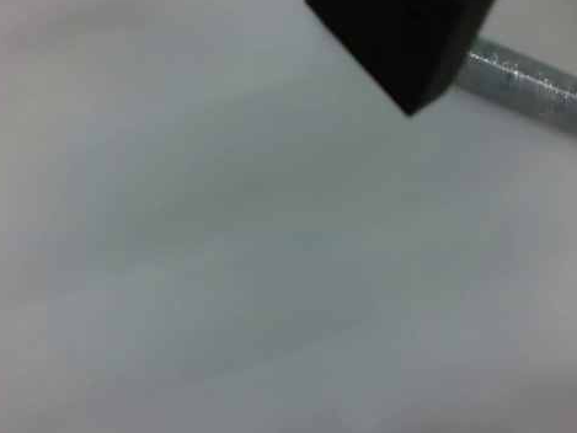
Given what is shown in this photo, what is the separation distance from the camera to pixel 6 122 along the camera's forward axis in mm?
242

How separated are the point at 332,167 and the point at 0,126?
4.25 inches

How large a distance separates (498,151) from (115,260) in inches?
4.68

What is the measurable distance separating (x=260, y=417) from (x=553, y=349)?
0.081 meters

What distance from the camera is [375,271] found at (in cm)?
21.4

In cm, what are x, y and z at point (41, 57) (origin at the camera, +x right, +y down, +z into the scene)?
(-8.2, -5.3, 24.8)

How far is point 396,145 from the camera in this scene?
0.226 metres

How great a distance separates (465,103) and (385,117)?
0.025 meters

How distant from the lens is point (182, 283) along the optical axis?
218 mm

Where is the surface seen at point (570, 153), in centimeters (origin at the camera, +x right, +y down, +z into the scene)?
(8.3, -1.9, 22.0)

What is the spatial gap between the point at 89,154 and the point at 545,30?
14.8 centimetres

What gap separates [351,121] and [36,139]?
3.94 inches

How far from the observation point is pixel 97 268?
223 millimetres

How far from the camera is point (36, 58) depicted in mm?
248

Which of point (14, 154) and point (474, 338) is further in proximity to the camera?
point (14, 154)

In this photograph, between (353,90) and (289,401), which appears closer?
(289,401)

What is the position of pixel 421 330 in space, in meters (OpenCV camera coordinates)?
(0.037, 0.032, 0.208)

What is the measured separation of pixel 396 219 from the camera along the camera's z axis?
0.218m

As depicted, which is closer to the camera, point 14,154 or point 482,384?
point 482,384

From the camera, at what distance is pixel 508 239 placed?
214 millimetres

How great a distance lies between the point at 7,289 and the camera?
0.223 metres
